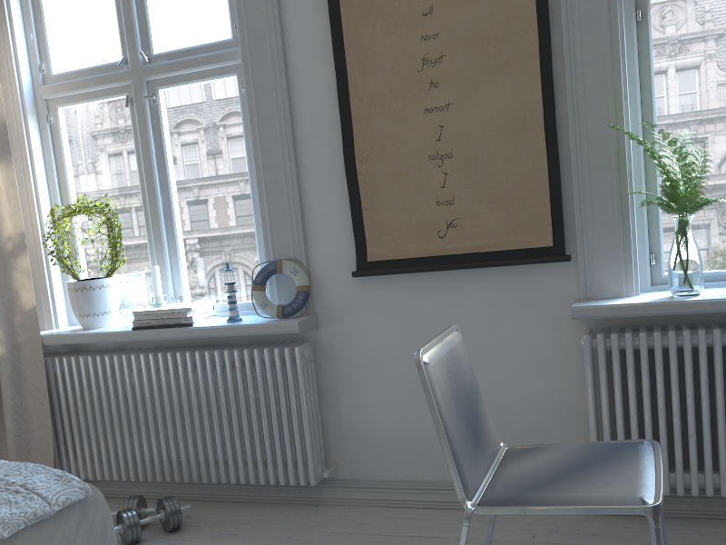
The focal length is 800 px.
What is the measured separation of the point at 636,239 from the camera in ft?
8.88

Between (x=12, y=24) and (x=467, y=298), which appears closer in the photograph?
(x=467, y=298)

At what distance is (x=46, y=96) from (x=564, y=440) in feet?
8.45

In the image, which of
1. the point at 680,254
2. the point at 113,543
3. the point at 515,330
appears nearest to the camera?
the point at 113,543

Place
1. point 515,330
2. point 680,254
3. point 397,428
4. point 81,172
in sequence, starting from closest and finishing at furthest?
point 680,254 < point 515,330 < point 397,428 < point 81,172

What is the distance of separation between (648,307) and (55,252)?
2485mm

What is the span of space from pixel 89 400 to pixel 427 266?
1.56m

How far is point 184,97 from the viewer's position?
3.34 meters

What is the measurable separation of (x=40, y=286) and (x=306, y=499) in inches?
59.1

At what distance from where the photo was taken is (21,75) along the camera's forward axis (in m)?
3.45

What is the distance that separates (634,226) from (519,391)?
27.2 inches

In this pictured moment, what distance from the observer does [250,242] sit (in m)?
3.31

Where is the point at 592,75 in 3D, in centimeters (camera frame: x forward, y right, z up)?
(268, 75, 64)

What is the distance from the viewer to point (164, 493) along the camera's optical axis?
11.1ft

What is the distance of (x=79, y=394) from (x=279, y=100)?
1492 mm

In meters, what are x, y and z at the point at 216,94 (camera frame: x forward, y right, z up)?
(3.29, -0.59, 0.72)

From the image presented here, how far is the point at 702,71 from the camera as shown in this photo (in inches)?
106

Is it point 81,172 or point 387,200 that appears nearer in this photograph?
point 387,200

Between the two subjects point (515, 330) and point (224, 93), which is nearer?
point (515, 330)

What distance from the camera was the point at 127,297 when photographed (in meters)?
3.54

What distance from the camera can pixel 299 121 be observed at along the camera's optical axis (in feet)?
10.0

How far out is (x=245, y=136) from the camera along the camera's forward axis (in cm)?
324

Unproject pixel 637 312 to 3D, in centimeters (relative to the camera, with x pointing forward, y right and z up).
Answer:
(254, 86, -13)
